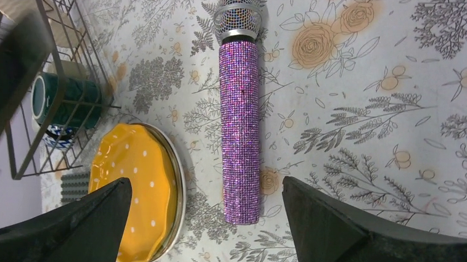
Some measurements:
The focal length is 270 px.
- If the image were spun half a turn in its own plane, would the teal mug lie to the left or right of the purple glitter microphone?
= right
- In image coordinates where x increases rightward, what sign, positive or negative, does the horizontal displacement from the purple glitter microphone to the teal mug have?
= negative
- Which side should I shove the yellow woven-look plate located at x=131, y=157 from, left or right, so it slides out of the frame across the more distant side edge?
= left
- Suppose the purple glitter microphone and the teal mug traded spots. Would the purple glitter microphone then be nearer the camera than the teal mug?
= no
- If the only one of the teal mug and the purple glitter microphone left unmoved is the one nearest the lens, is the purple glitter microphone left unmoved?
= yes
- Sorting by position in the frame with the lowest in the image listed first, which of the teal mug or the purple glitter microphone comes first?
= the teal mug
